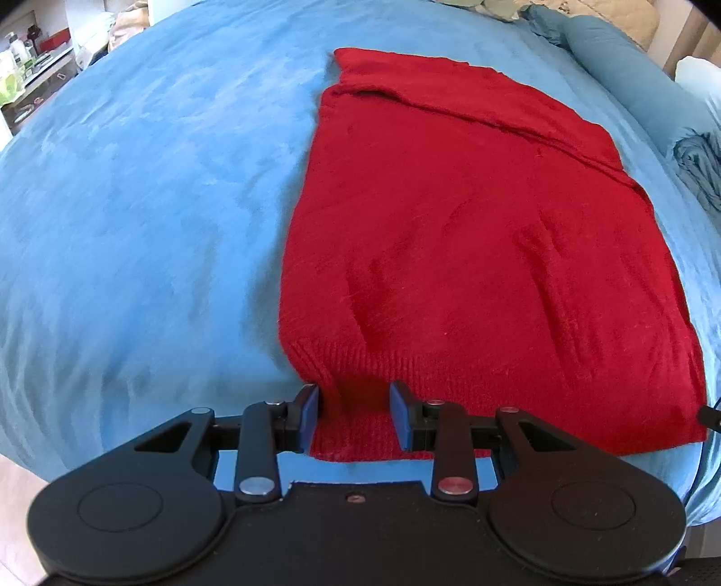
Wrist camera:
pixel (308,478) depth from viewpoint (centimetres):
15.0
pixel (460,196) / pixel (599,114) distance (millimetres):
574
